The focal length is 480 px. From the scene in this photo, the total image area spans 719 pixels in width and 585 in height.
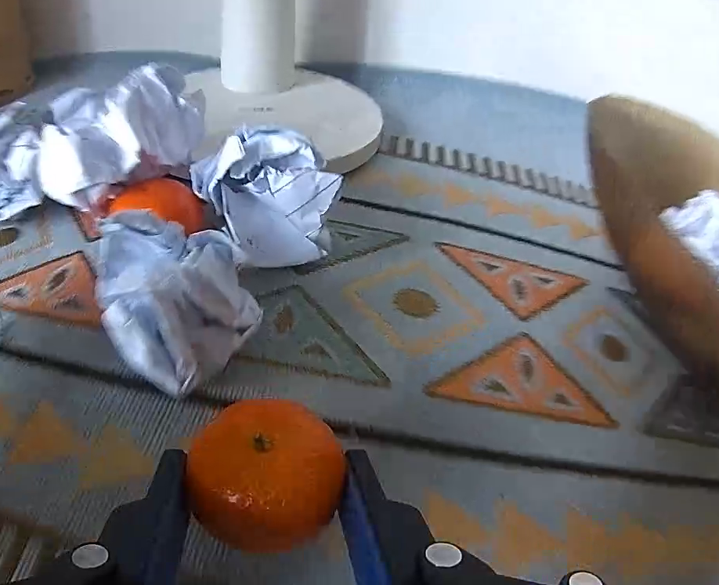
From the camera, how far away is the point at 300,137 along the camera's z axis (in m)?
0.19

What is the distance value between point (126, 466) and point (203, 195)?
111 millimetres

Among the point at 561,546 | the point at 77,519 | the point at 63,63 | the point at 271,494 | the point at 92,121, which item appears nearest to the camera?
the point at 271,494

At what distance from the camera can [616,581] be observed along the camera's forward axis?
0.13 m

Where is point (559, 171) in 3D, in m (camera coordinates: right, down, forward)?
(0.148, -0.088, 0.323)

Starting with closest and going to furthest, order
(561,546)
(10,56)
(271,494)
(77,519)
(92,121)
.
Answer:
1. (271,494)
2. (77,519)
3. (561,546)
4. (92,121)
5. (10,56)

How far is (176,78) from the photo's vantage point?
0.18 metres

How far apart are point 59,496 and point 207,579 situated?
5.4 centimetres

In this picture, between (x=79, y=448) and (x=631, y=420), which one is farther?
(x=631, y=420)

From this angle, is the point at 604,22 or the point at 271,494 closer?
the point at 271,494

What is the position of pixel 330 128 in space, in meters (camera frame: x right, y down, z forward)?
(-0.014, -0.095, 0.271)

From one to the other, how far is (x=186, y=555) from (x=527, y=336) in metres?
0.16

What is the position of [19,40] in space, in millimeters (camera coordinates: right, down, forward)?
(-270, -227, 294)

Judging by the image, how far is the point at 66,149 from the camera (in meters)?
0.16

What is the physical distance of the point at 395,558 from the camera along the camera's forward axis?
0.252 feet

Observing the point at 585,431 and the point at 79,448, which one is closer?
the point at 79,448

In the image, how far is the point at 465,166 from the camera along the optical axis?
299 millimetres

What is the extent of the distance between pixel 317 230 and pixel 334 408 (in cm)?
6.6

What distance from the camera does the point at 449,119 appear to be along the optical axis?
13.69 inches

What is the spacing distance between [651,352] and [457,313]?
110mm

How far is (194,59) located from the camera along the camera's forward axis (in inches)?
13.88

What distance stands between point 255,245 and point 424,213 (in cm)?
10.0

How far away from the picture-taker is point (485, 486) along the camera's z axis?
5.84 inches
